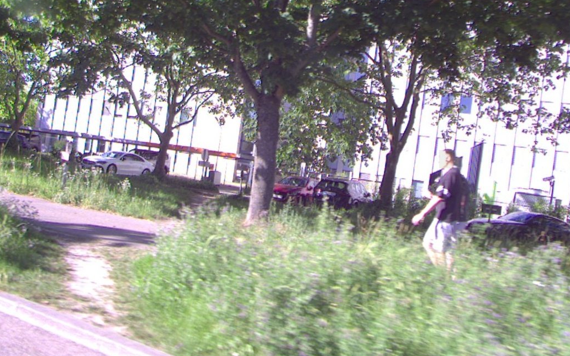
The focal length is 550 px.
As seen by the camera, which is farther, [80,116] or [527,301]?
[80,116]

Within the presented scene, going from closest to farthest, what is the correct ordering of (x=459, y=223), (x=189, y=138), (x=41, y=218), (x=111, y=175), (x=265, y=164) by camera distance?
(x=459, y=223)
(x=41, y=218)
(x=265, y=164)
(x=111, y=175)
(x=189, y=138)

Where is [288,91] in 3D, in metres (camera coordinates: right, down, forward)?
(0.06, -1.68, 11.02)

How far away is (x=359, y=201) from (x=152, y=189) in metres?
9.43

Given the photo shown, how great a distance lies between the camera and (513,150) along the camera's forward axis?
53.5 meters

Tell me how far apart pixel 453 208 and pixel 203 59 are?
23.5 feet

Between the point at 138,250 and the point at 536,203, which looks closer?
the point at 138,250

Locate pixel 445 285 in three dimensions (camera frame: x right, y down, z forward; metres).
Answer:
(1.37, 0.88, 4.74)

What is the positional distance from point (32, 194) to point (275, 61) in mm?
6603

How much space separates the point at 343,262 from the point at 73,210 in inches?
332

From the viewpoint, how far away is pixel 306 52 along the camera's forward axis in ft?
36.4

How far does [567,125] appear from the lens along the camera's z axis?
747 inches

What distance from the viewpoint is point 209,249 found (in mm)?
5360

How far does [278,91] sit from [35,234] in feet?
19.0

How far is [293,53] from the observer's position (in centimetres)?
1013

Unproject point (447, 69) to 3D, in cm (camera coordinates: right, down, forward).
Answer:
(404, -261, 1368)

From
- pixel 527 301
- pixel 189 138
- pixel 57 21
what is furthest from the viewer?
pixel 189 138

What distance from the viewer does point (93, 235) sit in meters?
8.28

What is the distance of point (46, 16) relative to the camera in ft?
31.7

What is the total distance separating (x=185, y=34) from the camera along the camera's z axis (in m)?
11.5

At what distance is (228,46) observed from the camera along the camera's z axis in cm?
1159

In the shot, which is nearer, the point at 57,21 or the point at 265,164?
the point at 57,21

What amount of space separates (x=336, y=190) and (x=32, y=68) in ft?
74.2
